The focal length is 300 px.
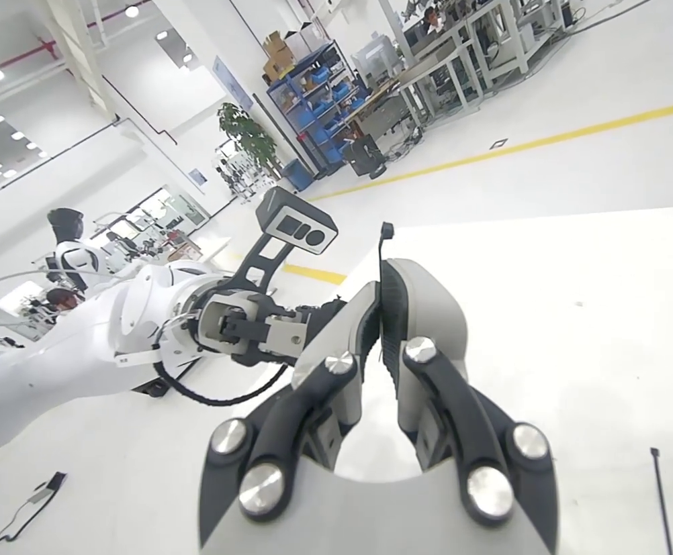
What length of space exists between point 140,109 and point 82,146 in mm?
1238

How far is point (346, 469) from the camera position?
378mm

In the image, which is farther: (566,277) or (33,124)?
(33,124)

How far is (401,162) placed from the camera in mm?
3435

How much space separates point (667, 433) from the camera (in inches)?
8.16

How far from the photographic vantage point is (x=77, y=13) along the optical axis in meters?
5.126

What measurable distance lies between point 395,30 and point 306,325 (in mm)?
4399

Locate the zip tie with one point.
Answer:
(387,231)

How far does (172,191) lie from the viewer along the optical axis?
6704mm

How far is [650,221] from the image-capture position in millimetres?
340

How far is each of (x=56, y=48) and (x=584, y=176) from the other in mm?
8625

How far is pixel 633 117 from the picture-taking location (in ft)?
4.915

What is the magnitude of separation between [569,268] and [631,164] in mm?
1549

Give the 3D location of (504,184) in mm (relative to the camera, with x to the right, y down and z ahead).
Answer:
(1113, -612, 1828)

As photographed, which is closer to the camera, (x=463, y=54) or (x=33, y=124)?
(x=463, y=54)

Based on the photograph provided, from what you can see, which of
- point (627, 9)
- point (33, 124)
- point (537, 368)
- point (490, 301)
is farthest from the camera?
point (33, 124)

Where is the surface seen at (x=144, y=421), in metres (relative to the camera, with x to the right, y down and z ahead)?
(-1.507, 1.164, 2.661)

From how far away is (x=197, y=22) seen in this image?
408.7 centimetres
